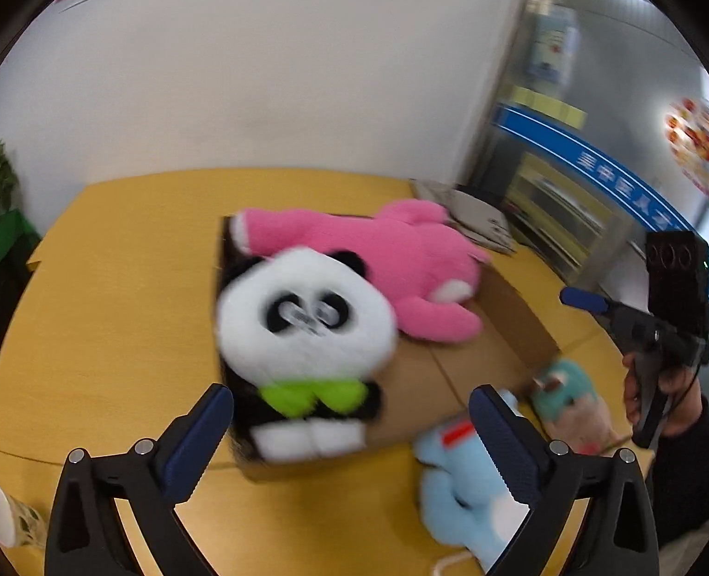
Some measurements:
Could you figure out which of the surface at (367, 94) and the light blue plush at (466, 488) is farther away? the surface at (367, 94)
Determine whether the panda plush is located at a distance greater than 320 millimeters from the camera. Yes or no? no
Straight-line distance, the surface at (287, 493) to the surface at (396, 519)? 112 millimeters
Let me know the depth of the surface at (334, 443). 222 millimeters
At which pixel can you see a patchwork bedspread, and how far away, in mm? no patchwork bedspread visible
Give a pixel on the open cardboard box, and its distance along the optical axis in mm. (509, 325), 439 millimeters
